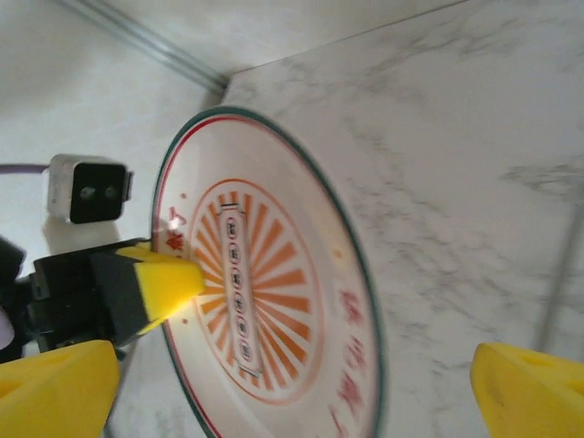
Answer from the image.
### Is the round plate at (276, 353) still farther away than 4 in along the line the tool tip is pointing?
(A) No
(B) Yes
(A) No

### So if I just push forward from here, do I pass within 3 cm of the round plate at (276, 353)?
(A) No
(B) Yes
(A) No

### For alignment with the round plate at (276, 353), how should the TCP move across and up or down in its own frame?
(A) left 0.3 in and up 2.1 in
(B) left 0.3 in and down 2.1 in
(B) left 0.3 in and down 2.1 in

